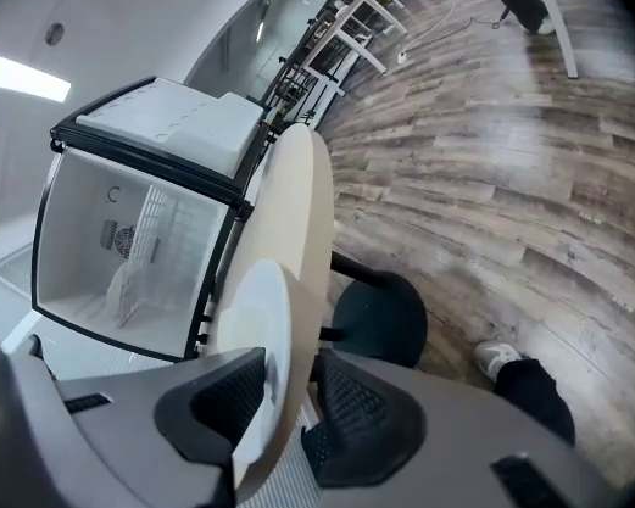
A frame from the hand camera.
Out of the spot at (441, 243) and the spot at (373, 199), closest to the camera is the spot at (441, 243).
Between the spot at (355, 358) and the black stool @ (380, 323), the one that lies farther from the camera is the black stool @ (380, 323).
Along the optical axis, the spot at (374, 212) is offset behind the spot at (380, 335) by 343 millimetres.
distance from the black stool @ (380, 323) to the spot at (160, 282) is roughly 912 millimetres
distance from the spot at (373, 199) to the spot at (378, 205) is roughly 81 millimetres
